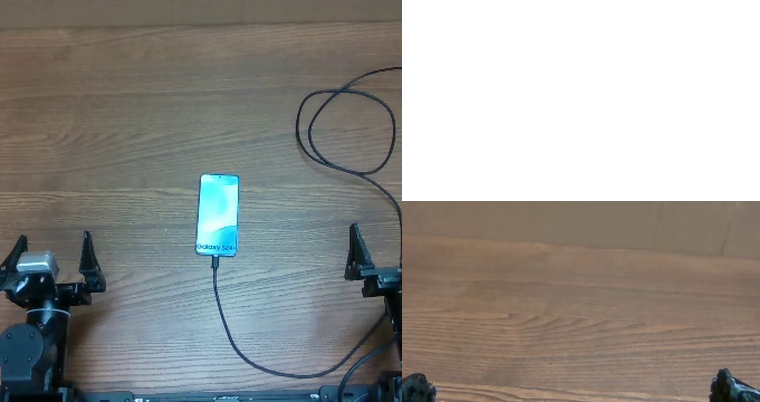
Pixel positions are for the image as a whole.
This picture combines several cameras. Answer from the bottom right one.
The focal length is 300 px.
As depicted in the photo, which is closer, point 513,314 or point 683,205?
point 513,314

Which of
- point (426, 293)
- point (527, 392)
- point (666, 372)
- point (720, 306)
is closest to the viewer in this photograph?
point (527, 392)

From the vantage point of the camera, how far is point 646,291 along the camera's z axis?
48.1 cm

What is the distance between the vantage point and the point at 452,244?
1.895 ft

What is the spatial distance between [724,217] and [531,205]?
1.271 ft

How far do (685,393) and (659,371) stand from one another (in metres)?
0.035

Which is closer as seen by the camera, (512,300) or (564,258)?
(512,300)

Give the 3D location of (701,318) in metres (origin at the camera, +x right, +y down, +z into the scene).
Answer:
(0.172, 0.024, 0.428)

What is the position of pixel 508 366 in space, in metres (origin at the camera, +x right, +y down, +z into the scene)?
(-0.079, 0.071, 0.324)

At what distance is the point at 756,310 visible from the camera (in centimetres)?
45.8

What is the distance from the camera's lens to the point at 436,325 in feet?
1.220

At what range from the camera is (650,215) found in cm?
58.5

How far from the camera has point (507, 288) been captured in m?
0.457

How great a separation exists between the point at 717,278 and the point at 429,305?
1.569ft

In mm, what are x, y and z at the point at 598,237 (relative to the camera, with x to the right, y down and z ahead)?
(37, -134, 609)

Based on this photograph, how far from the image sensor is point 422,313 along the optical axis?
38.9 cm

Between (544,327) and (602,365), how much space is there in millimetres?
95

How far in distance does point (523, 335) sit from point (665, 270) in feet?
1.002

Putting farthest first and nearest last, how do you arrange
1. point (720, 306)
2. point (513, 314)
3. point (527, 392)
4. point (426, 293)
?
point (720, 306)
point (426, 293)
point (513, 314)
point (527, 392)

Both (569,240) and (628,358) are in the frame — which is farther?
(569,240)

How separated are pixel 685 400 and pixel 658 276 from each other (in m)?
0.265

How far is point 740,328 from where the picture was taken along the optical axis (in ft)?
1.366

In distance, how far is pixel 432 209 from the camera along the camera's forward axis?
580 millimetres
